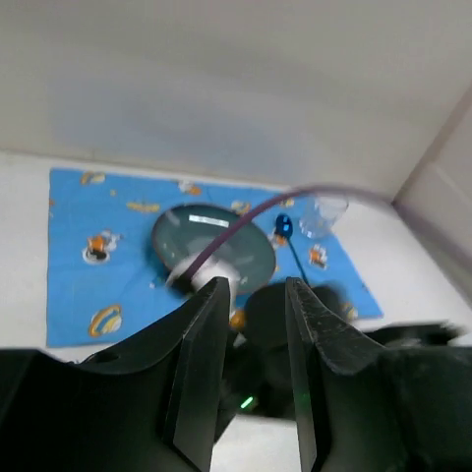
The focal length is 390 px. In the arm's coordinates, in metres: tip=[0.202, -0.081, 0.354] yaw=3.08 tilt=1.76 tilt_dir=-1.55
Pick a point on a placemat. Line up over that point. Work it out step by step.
Placemat: pixel (106, 290)
Where the gripper would land: below the picture
Gap right in the picture ≈ -0.104 m
Gap up in the picture ≈ 0.265 m
Picture right, in the arm's axes = (cos(yaw), sin(yaw)) = (cos(3.08), sin(3.08)) = (-0.998, 0.062)
Picture up, in the arm's axes = (-sin(yaw), cos(yaw)) = (-0.062, -0.998)
Move = gap right × picture right + gap up × picture up = -0.104 × (-0.998, 0.062) + 0.265 × (-0.062, -0.998) = (0.087, -0.271) m
Target = tip + move = (0.202, -0.081) + (0.087, -0.271) = (0.289, -0.352) m
Distance to move = √(0.087² + (-0.271)²) = 0.285 m
Lined up before the move (within 0.02 m)? 0.285 ≥ 0.02, so no
